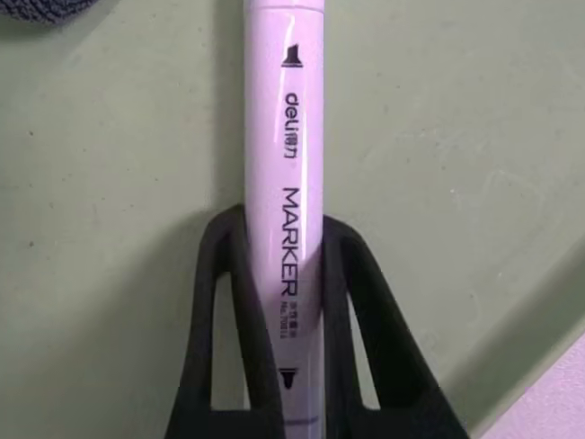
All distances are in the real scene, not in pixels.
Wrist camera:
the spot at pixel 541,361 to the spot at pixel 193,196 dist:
9 cm.
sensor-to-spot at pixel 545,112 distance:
14 cm.
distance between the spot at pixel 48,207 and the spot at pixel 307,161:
6 cm.
